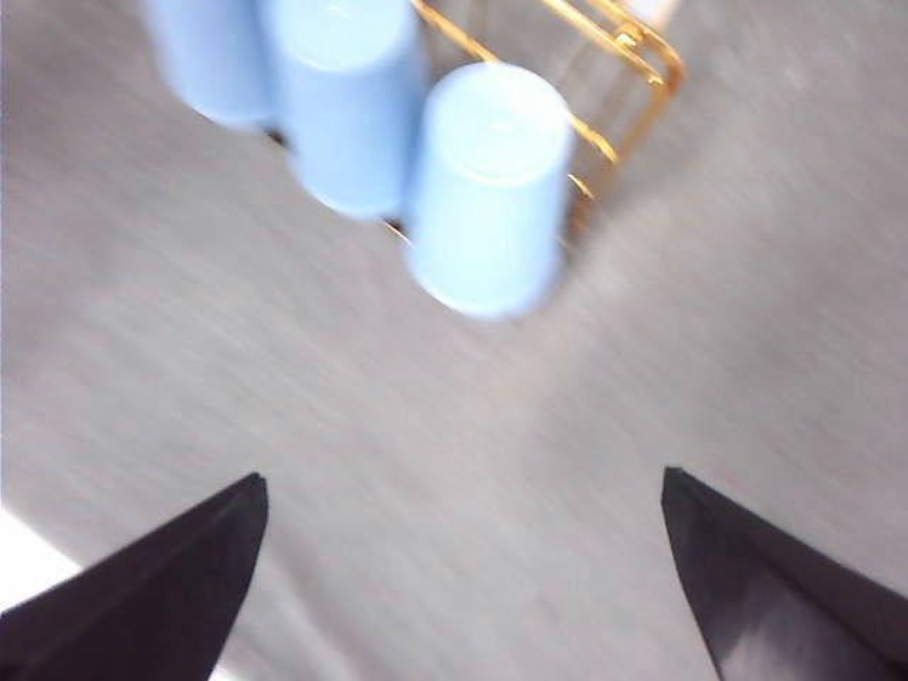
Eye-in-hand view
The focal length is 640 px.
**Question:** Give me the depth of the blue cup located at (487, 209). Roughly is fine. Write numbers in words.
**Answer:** twenty-six centimetres

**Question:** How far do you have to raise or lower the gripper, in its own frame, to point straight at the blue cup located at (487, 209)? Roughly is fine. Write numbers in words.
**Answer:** three centimetres up

